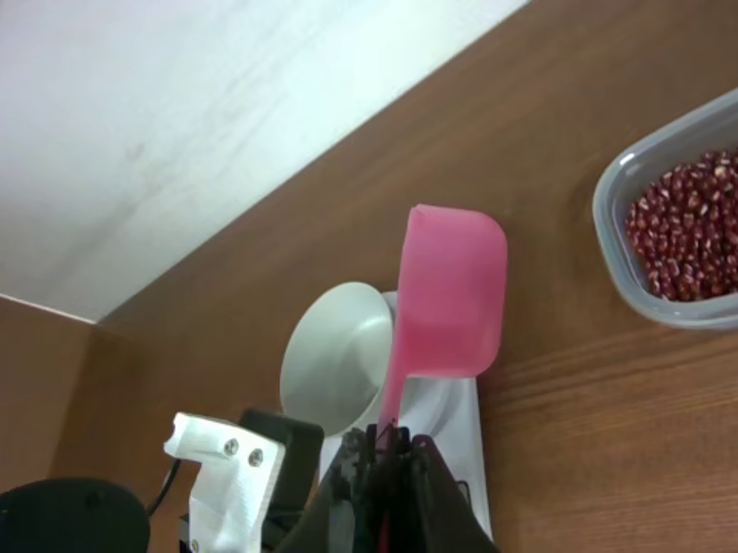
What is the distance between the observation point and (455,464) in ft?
1.109

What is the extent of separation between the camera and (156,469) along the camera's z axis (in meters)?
0.664

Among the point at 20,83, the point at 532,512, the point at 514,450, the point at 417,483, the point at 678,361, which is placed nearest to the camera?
the point at 417,483

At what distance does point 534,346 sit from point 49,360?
982 mm

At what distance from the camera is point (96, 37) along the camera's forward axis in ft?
1.856

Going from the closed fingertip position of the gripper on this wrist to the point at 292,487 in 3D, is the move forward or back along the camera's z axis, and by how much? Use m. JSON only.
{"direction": "forward", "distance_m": 0.147}

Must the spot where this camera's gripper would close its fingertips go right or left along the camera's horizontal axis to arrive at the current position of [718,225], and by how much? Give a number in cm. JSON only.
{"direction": "right", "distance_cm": 18.4}

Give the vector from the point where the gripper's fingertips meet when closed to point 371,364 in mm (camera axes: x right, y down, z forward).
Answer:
(-3, 37, 310)

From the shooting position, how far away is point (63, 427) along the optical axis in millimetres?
966

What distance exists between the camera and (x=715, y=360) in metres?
0.273

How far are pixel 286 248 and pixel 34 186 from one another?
15.85 inches

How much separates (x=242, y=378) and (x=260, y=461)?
1.265ft

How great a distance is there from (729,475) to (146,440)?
694 millimetres

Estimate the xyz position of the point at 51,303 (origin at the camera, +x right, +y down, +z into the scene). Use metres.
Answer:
(-0.621, 0.053, 1.011)

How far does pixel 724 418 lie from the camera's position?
259 millimetres

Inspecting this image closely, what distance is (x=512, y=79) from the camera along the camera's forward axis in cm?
48.8

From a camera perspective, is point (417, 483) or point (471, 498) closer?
point (417, 483)

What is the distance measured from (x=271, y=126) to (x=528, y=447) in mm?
513

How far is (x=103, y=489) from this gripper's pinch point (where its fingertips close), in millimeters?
145

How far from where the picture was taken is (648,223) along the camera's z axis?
0.926 ft

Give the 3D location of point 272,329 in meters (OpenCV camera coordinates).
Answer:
(-0.114, 0.063, 0.606)

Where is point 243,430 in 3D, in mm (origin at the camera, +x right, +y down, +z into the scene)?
(-60, 75, 244)

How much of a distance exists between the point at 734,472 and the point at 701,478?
0.016 metres

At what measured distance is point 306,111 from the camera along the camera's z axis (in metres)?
0.642

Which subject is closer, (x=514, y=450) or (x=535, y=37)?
(x=514, y=450)

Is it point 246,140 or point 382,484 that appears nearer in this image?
point 382,484

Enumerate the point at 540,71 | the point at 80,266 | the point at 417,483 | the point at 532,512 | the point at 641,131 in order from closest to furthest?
1. the point at 417,483
2. the point at 532,512
3. the point at 641,131
4. the point at 540,71
5. the point at 80,266
